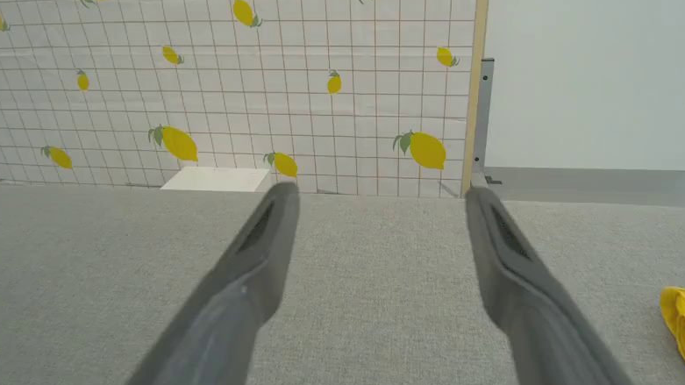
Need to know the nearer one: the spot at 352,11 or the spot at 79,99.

the spot at 352,11

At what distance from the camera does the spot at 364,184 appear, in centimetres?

103.6 cm

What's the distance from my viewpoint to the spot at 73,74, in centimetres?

102.3 cm

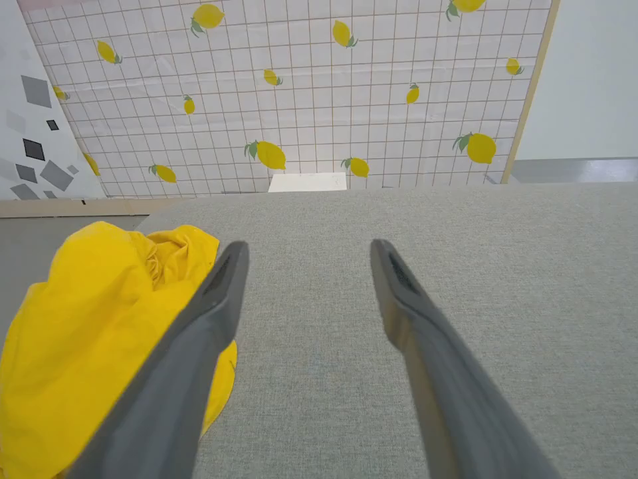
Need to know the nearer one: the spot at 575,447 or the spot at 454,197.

the spot at 575,447

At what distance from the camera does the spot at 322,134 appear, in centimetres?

90.3 cm

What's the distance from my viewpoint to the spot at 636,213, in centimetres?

38.3 cm

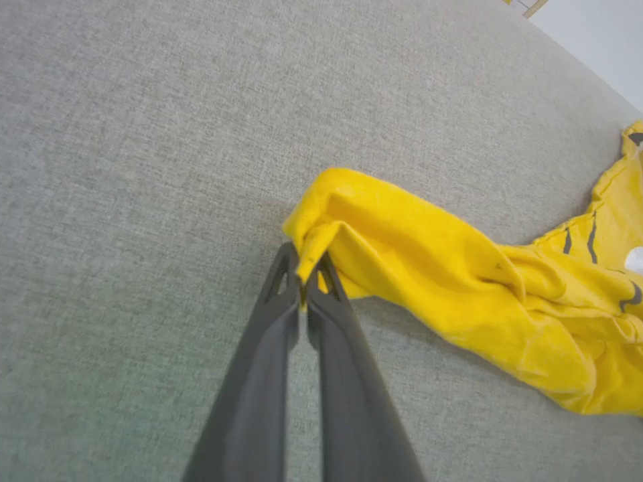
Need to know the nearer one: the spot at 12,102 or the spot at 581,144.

the spot at 12,102

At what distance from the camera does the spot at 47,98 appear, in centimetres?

10.6 cm

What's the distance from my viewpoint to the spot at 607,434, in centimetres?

20.1 cm

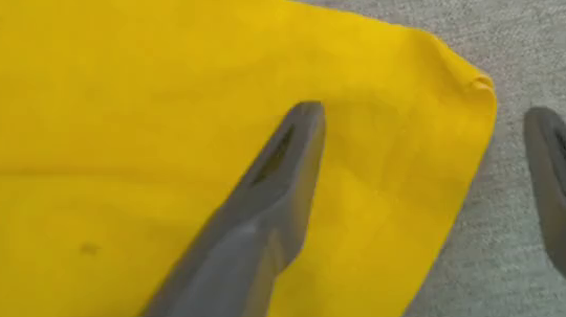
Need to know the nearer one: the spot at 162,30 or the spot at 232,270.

the spot at 232,270

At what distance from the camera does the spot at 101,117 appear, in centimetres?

13.1 cm

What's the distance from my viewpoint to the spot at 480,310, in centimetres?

10.8 cm

